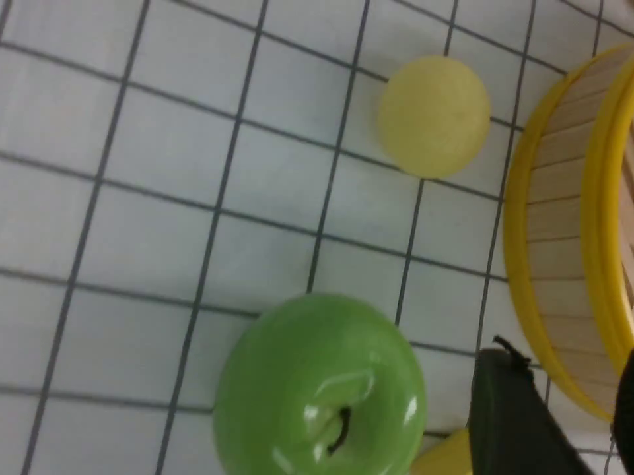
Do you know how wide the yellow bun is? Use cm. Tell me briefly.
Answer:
Approximately 5.6 cm.
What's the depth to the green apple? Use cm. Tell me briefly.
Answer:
19.6 cm, roughly.
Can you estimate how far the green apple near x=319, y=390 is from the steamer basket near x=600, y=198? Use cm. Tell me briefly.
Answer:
Just about 15.0 cm.
